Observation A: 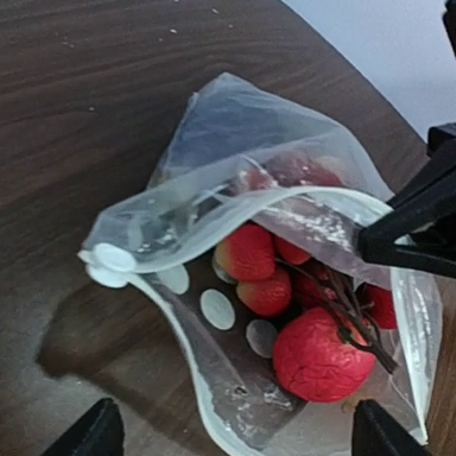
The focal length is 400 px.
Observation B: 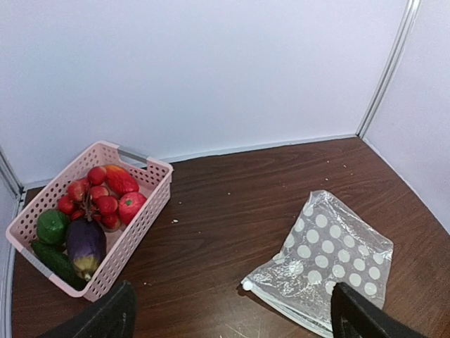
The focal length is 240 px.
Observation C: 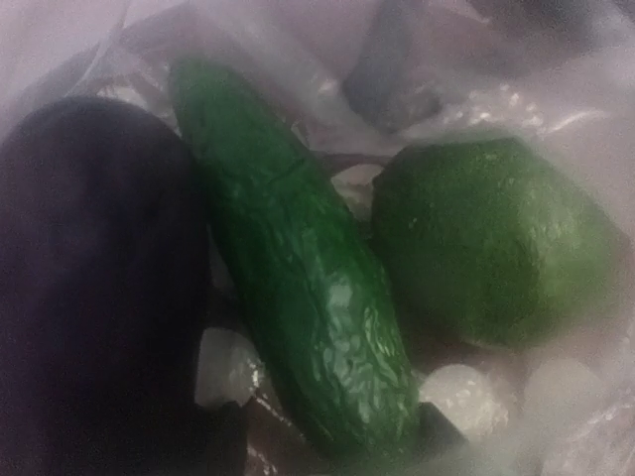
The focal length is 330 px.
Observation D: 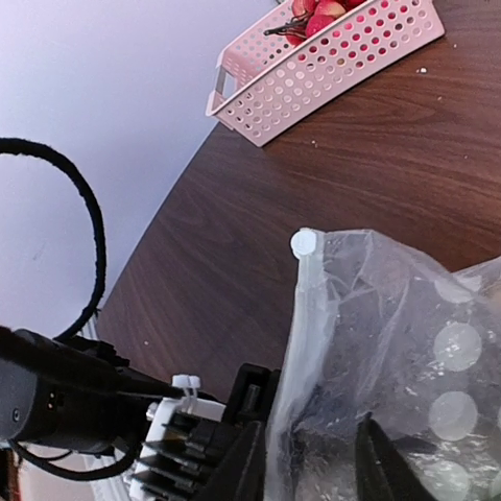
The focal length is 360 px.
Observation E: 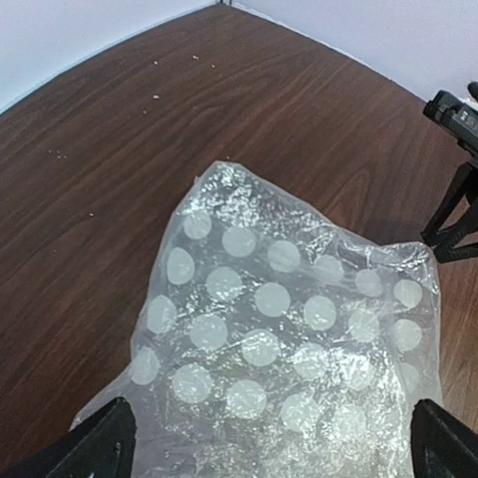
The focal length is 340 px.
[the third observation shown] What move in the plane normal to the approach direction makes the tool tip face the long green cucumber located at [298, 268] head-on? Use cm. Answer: left by 0.7, up by 5.3
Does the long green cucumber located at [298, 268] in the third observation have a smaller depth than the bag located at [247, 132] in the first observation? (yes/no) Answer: yes
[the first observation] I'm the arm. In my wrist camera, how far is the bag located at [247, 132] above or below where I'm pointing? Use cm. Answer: up by 3.0
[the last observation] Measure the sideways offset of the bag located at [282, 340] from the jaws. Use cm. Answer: right by 0.8
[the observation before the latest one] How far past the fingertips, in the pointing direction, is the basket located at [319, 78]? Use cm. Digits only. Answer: 34.0
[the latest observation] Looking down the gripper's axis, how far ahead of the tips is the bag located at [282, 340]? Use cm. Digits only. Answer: 14.1
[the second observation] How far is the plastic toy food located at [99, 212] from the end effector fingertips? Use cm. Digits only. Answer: 36.7
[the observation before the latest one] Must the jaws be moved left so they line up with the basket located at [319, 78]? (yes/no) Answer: no
